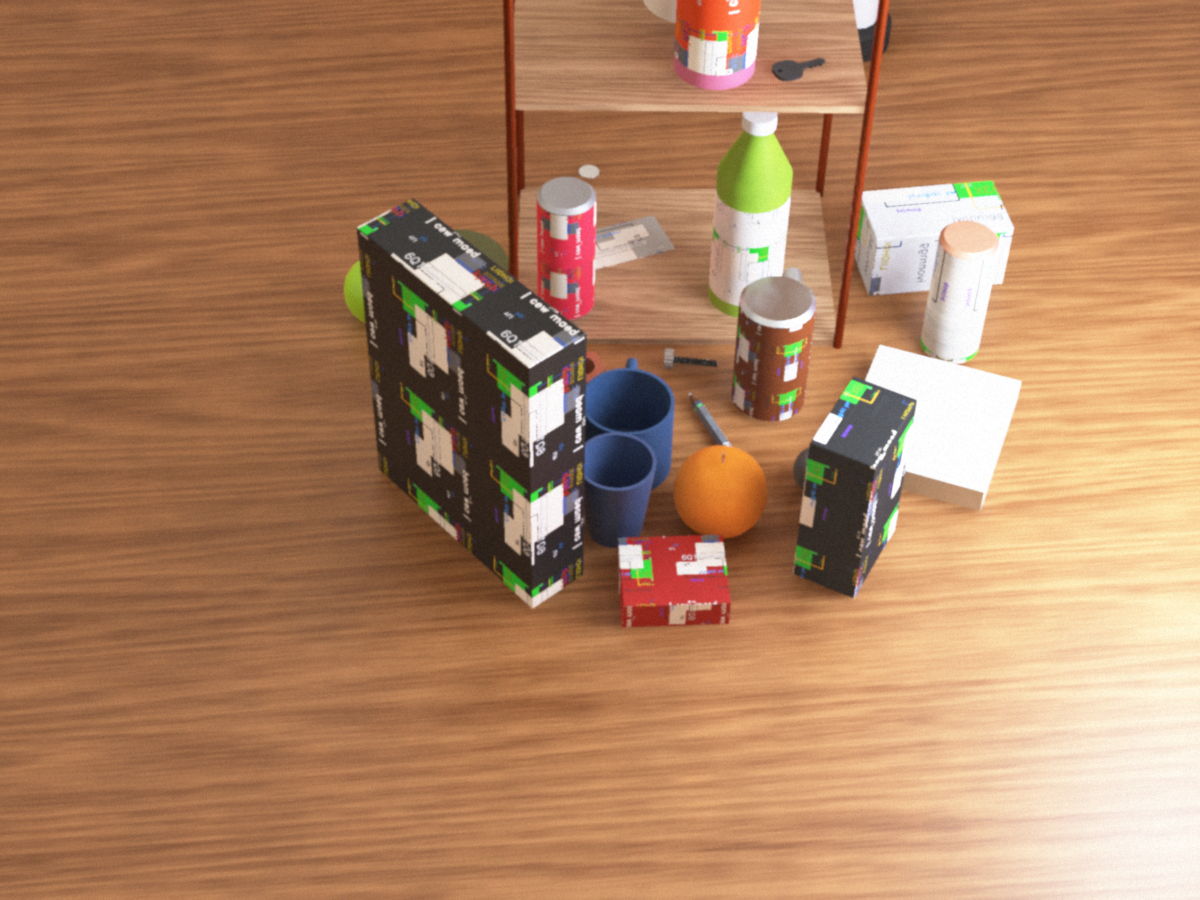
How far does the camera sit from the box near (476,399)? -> 1.6 metres.
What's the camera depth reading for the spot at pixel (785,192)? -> 1.8 metres.
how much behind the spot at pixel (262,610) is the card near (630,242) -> 0.3 metres.
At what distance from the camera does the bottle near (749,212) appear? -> 1.8 metres.
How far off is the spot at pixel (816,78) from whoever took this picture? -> 1.7 metres.
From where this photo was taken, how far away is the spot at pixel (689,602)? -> 1.6 metres.
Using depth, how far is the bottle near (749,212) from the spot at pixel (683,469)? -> 0.3 metres.
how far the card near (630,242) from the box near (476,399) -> 0.5 metres.
